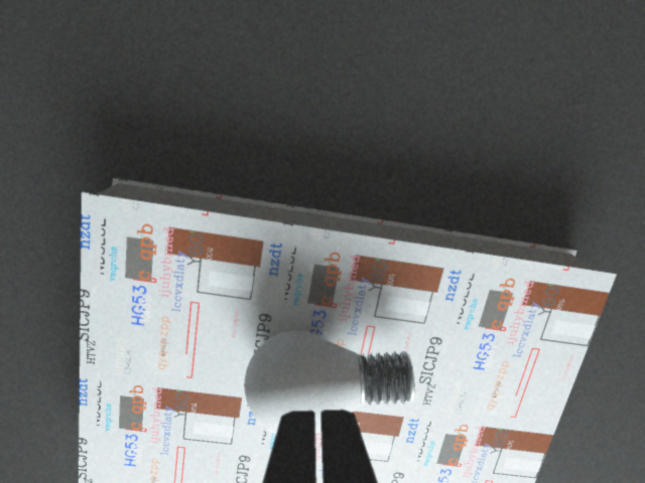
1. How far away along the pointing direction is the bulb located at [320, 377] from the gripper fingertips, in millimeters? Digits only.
42
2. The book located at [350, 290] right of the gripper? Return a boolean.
true
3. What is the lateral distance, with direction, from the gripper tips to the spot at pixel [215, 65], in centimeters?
left 3.4
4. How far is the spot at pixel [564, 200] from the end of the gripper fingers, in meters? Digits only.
0.138
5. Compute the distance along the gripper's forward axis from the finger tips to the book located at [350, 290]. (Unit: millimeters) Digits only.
70
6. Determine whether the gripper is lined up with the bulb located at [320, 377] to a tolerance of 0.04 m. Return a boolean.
true
